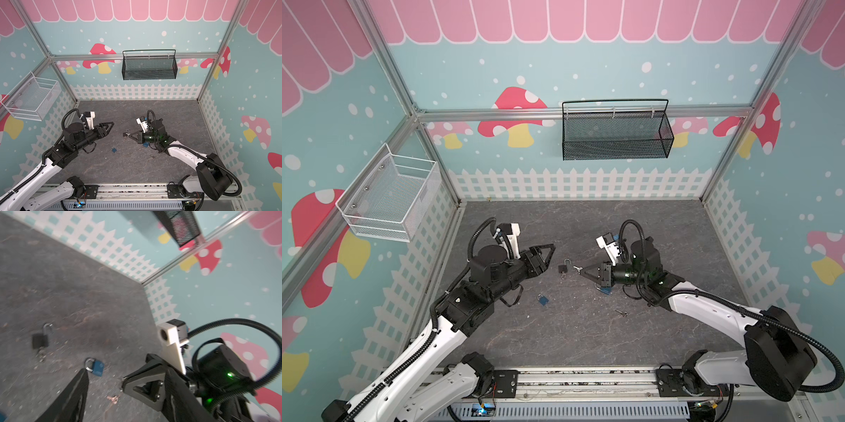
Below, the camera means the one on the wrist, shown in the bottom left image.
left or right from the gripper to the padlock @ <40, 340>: left
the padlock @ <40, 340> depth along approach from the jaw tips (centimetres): 19
